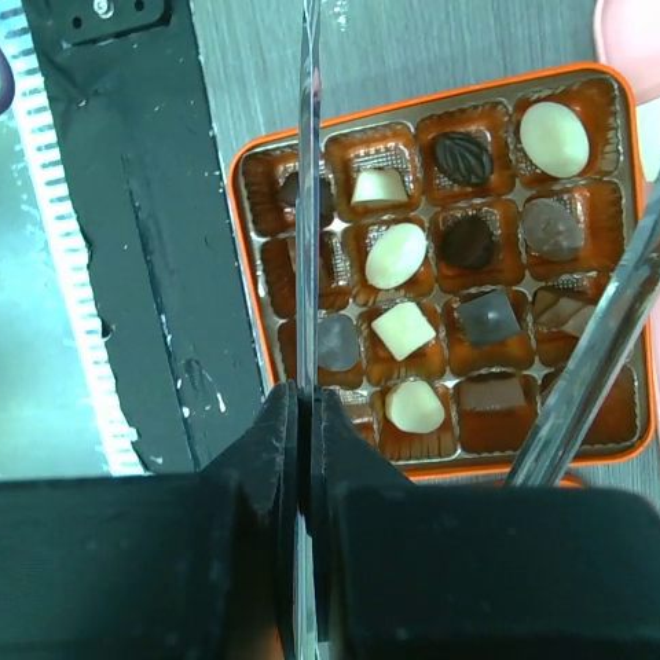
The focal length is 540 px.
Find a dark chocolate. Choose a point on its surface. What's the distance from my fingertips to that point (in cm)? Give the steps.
Where the fingertips would meet: at (309, 394), depth ≈ 14.9 cm
Dark chocolate: at (462, 157), depth ≈ 27.3 cm
Ahead = object depth - fingertip depth = 27.3 - 14.9 = 12.4 cm
Right of the fingertips ≈ 7.6 cm
Down from the fingertips ≈ -10.6 cm
Total distance = sqrt(ahead^2 + right^2 + down^2) = sqrt(12.4^2 + 7.6^2 + (-10.6)^2) = 18.0 cm
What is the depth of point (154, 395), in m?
0.365
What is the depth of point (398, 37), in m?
0.281
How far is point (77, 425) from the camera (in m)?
0.385
